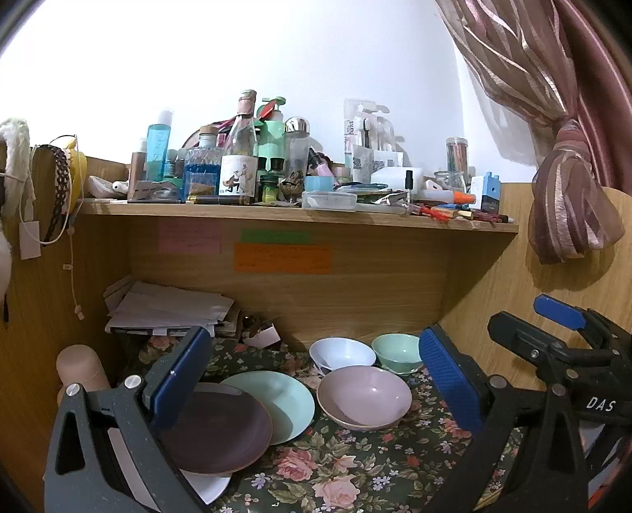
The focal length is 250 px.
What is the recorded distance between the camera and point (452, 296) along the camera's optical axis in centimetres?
56.7

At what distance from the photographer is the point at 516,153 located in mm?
385

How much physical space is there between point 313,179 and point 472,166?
1.666 feet

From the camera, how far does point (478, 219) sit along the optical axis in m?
0.355

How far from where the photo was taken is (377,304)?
0.590 meters

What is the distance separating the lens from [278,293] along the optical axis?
54.2cm

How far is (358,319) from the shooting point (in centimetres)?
58.7

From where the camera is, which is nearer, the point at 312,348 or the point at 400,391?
the point at 400,391

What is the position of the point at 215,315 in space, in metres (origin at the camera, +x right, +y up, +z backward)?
(-0.176, -0.104, -0.409)

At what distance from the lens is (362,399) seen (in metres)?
0.395

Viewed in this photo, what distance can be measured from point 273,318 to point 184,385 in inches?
19.26

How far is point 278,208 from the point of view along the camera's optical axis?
288mm

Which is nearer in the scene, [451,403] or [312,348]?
[451,403]

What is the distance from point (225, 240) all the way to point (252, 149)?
247 mm

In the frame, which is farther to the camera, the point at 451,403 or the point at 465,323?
the point at 465,323

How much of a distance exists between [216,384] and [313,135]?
531 mm

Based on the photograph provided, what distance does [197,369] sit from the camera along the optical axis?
0.084m

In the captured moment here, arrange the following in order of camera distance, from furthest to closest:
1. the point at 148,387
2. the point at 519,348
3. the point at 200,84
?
the point at 200,84, the point at 519,348, the point at 148,387

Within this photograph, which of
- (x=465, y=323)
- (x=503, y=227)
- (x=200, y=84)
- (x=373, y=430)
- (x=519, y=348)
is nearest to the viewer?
(x=519, y=348)

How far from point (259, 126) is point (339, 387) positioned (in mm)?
484

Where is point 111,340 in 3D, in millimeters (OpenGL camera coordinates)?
(-396, -164, -343)

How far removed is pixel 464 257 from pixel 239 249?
521 mm

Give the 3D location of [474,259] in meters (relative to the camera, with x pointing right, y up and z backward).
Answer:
(0.364, -0.008, -0.493)
